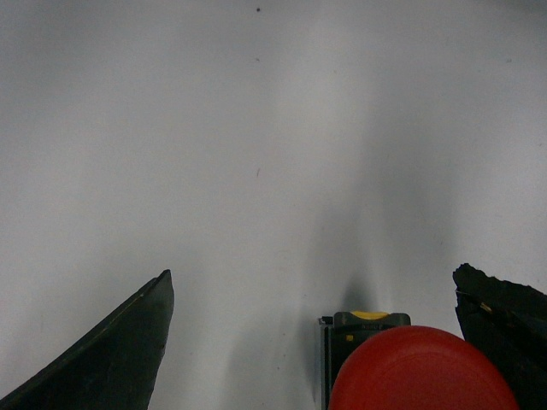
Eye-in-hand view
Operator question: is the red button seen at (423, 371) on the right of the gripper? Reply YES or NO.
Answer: YES
